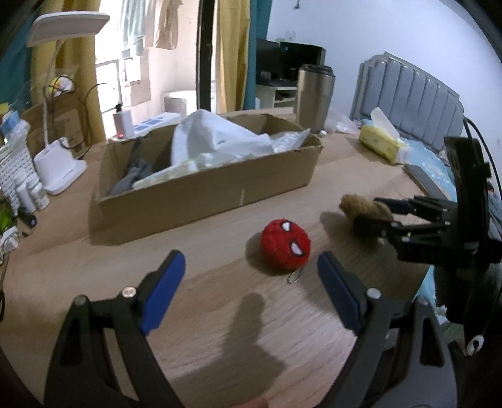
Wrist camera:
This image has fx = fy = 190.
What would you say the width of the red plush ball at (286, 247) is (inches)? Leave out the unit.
1.9
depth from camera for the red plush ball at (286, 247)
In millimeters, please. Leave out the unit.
154
